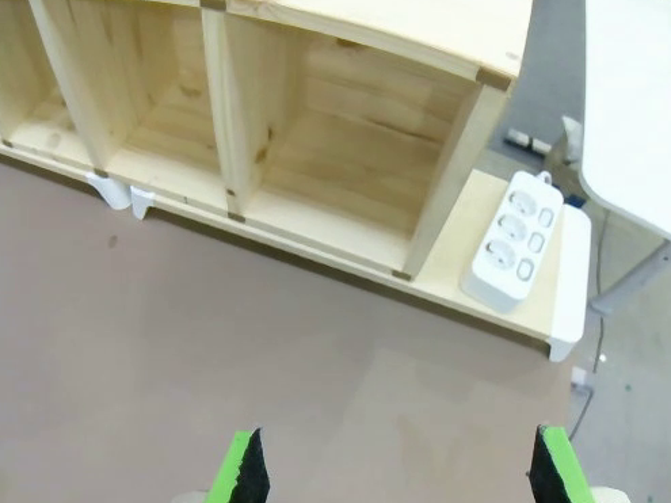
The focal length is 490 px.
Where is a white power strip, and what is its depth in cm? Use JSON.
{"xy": [499, 279], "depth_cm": 50.1}
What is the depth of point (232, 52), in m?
0.319
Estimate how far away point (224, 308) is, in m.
0.531
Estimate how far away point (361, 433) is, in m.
0.504
